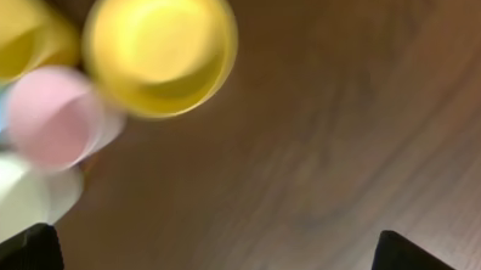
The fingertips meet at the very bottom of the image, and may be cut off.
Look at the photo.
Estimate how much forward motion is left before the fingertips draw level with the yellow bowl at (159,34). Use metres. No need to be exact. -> Roughly 0.29m
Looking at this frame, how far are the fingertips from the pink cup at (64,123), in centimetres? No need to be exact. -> Roughly 23cm
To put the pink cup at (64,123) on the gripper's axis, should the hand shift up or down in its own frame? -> Down
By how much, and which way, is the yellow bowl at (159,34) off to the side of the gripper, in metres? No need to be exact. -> 0.05m to the left
